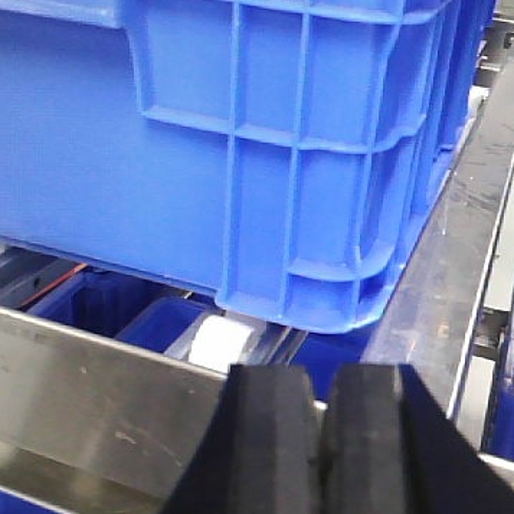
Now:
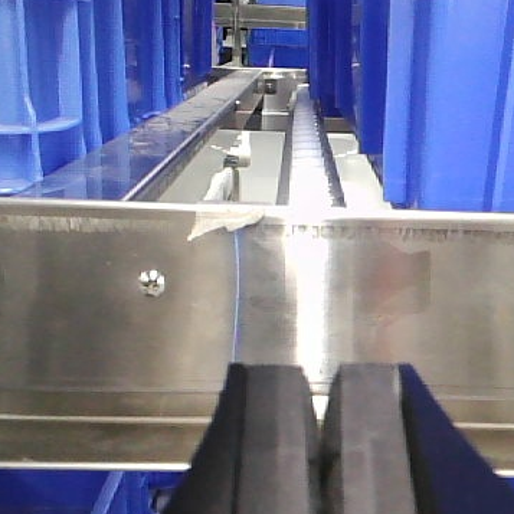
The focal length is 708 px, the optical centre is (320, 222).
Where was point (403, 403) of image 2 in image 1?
on the gripper
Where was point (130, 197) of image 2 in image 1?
[443, 400]
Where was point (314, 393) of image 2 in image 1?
out of view
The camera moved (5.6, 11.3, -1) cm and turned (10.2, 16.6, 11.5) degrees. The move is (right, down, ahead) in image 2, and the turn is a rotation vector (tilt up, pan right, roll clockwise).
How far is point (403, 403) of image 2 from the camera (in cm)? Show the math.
Match in image 1: it moves with the camera, so can't triangulate
Depth ≈ 10.0 cm
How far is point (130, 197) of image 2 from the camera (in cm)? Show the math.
Match in image 1: (443, 400)
Lens distortion: small
Corrected for the turn = (443, 400) rotated by (-10.2, -16.6, -11.5) degrees = (286, 529)
Disparity in y = 529 - 197 = 332 px
Pixels from centre = 529 - 222 = 307 px
Depth = (focal length * move down - pixels from centre * move ahead) / disparity = (708 * 11.3 - 307 * (-1)) / 332 = (8000.4 - (-307)) / 332 = 8307.4 / 332 = 25.0 cm
